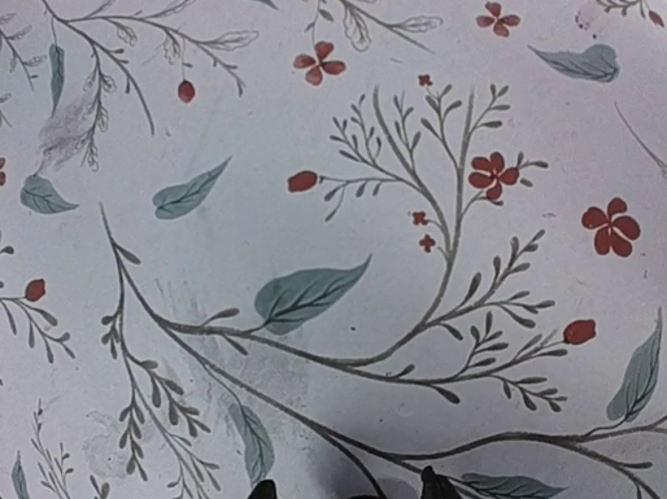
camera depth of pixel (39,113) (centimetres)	13.8
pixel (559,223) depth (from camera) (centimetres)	10.4
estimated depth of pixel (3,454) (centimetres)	12.5
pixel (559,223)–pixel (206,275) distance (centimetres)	9.5
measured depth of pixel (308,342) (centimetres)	11.1
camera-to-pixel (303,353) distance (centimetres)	11.1
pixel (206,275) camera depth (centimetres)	11.8
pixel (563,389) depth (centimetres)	9.9
